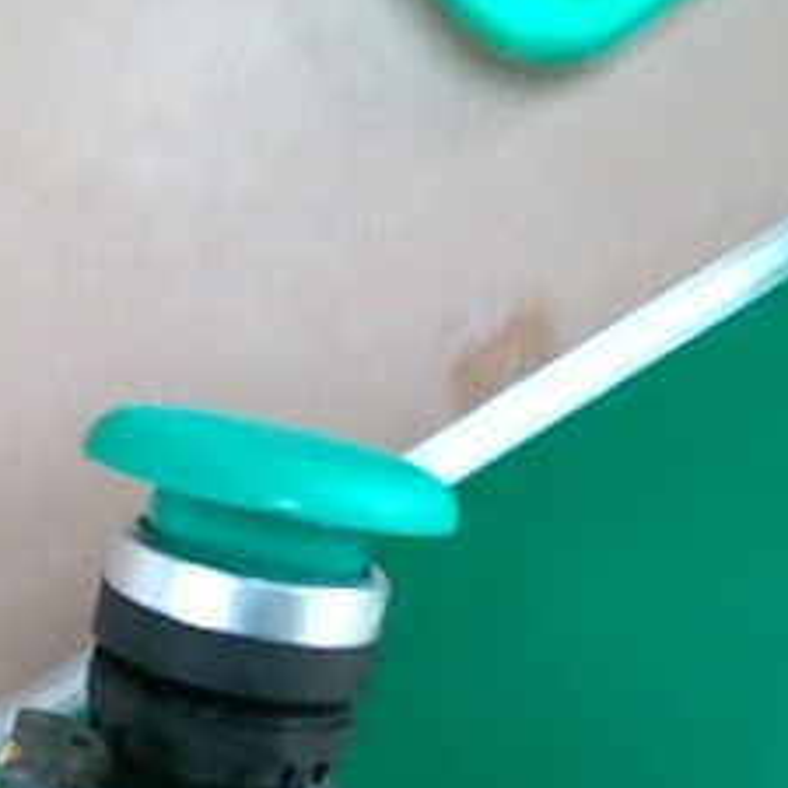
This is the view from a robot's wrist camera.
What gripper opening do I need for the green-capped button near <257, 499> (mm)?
16 mm
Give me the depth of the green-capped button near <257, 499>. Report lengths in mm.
137 mm
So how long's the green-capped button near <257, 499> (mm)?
35 mm
